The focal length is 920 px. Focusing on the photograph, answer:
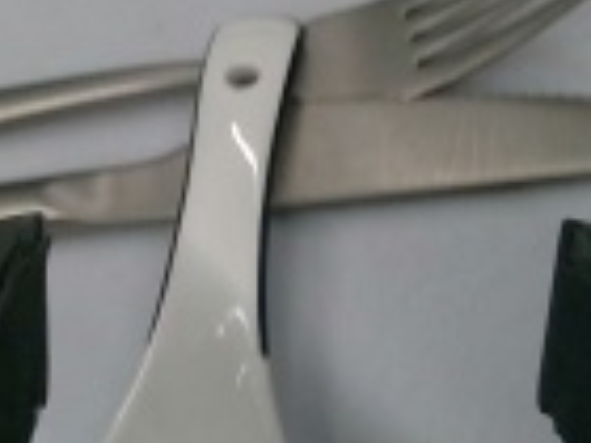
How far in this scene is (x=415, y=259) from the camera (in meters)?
0.153

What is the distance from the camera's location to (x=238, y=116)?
0.159m

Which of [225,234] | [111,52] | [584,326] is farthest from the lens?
[111,52]

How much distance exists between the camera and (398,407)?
14.3cm

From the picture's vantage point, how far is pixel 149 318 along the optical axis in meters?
0.152

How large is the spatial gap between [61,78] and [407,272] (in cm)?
7.8

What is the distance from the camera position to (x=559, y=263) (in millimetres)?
100

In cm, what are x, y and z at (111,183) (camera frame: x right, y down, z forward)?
(-3.3, -0.7, 16.4)

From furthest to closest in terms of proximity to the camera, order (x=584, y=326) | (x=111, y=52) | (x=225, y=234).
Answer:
(x=111, y=52)
(x=225, y=234)
(x=584, y=326)

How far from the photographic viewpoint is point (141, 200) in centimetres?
16.2

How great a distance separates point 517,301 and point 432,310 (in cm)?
1.3

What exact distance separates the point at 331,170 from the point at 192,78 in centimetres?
3.3

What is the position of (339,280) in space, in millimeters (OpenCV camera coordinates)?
(7, 10, 153)

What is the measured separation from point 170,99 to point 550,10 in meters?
0.071

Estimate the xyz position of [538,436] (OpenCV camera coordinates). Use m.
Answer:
(0.035, 0.032, 0.139)

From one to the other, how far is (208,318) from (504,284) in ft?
0.159

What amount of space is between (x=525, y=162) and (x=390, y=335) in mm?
38

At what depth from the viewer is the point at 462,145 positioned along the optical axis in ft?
0.527

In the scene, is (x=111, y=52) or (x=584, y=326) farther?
(x=111, y=52)

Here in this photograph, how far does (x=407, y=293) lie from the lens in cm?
15.1

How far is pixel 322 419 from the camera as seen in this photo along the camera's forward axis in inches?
5.61

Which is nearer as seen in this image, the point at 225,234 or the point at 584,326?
the point at 584,326
